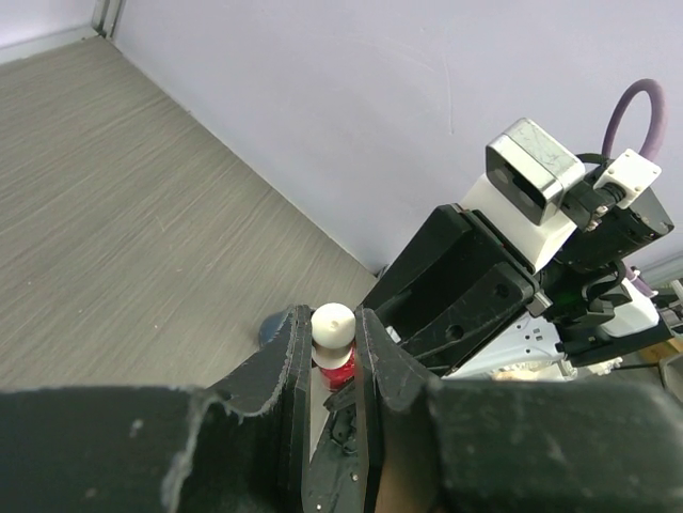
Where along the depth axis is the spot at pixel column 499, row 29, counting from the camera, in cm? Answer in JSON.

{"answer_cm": 59.0}

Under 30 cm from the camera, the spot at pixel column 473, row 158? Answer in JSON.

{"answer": false}

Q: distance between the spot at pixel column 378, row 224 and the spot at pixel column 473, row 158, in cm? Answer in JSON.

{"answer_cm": 23.5}

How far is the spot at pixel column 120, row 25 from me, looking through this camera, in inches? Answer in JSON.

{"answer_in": 30.3}

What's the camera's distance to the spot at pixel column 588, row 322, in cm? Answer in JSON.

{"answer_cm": 33.7}

